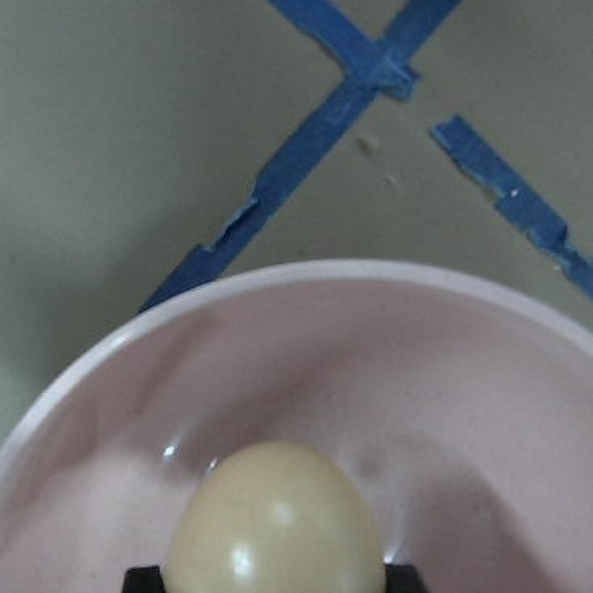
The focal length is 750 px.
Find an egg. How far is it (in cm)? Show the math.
Position in the image: (273, 568)
Edge pixels: (165, 585), (384, 585)
Size in pixels = 384 − 165 = 219 px
True size ≈ 4.3 cm
Distance = focal length × true size / size in pixels = 750 × 4.3 / 219 = 14.7 cm
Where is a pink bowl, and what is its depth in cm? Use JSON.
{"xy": [522, 468], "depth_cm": 19.4}
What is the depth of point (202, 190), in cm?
19.9
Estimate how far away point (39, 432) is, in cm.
16.7
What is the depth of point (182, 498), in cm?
20.6
